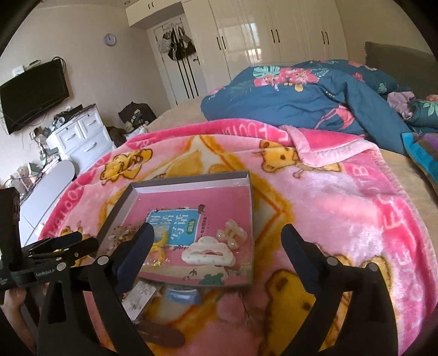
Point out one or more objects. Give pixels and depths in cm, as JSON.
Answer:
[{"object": "blue floral quilt", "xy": [301, 96], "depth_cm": 40.9}]

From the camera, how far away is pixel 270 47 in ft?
5.740

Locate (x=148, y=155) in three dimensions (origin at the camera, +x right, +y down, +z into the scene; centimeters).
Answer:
(-25.7, -9.2, 58.2)

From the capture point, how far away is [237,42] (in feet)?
5.891

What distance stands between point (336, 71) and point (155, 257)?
2.185 feet

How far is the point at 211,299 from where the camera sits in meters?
0.189

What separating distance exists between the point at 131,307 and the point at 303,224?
293mm

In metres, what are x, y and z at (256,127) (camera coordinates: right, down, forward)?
(0.110, -0.150, 0.451)

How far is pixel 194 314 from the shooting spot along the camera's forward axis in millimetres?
173

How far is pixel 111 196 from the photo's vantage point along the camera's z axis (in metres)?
0.436

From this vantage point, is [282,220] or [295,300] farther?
[282,220]

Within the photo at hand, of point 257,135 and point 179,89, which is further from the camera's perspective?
point 179,89

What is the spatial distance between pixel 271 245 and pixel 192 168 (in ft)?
0.982

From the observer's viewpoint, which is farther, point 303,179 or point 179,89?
point 179,89

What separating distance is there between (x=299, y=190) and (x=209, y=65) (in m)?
2.517

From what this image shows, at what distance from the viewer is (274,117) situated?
1.457ft

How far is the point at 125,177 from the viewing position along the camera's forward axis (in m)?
0.501

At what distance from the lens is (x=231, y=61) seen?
200.2 centimetres
